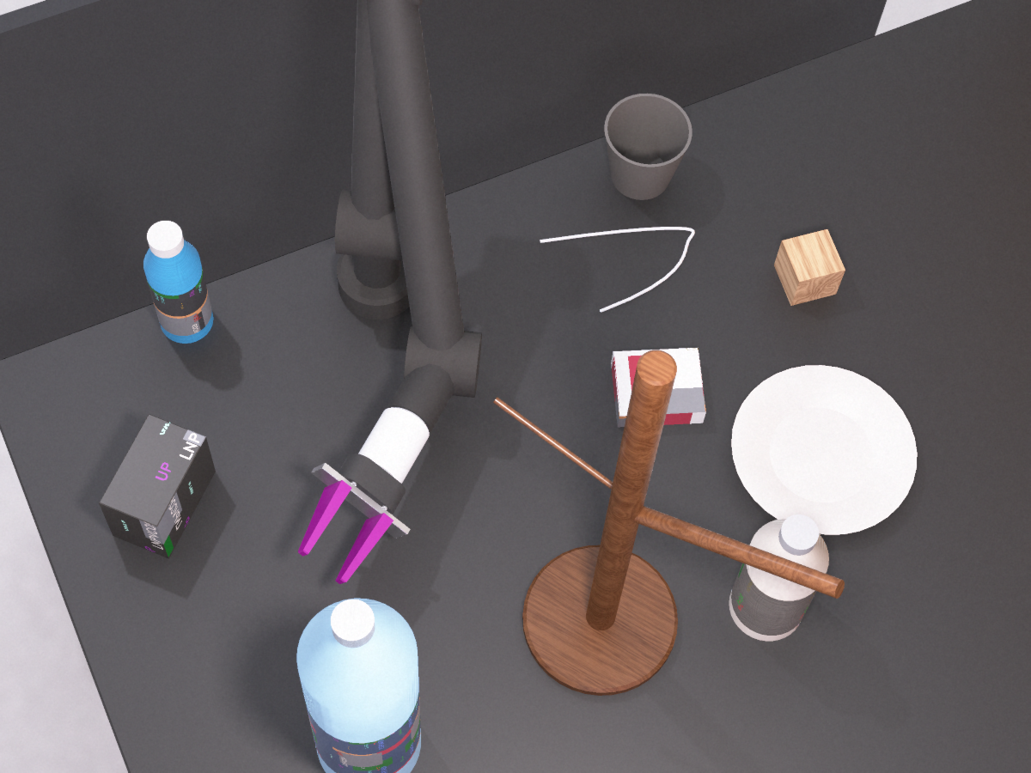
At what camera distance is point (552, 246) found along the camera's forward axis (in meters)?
1.788

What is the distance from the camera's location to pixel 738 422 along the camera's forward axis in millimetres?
1692

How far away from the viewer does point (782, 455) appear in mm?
1694

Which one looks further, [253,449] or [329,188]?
[329,188]

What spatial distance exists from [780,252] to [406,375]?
0.387m

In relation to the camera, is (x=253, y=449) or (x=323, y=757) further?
(x=253, y=449)

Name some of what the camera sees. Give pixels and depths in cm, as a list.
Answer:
- cup [645, 143]: 182.6 cm
- cube [809, 267]: 173.4 cm

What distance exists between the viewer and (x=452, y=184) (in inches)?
91.75

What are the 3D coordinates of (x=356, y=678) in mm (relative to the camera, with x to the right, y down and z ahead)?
(-113, 207, 1320)

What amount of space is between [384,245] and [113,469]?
31.6 cm

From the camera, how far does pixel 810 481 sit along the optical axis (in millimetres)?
1684

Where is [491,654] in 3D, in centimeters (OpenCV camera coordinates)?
(-2.1, 23.0, 160.6)

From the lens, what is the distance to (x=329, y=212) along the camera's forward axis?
2262 millimetres

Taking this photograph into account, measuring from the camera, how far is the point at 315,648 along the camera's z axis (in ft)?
4.368

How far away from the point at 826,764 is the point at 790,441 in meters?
0.298

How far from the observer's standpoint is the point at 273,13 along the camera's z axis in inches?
74.33

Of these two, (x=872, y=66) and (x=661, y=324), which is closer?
(x=661, y=324)

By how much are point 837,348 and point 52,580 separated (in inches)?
50.66
